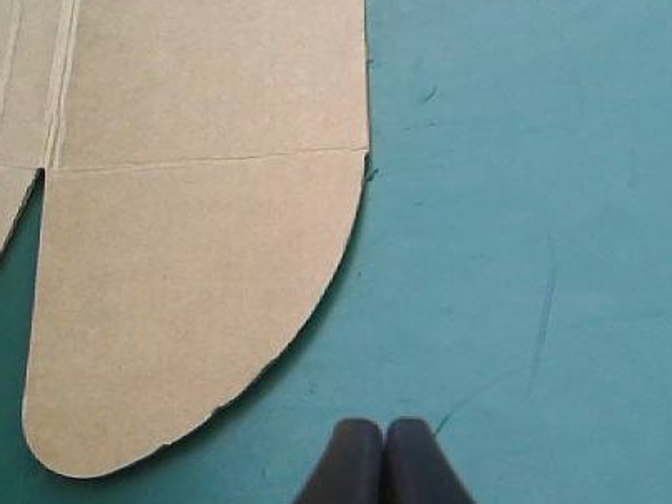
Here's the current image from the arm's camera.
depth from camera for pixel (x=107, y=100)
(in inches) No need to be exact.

11in.

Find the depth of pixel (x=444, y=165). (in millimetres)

246mm.

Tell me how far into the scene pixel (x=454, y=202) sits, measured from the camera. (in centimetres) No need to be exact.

24cm.

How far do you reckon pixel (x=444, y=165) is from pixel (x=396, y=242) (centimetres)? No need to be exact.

3cm.

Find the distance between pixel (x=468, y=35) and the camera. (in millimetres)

264mm.

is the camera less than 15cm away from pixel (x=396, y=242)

No.

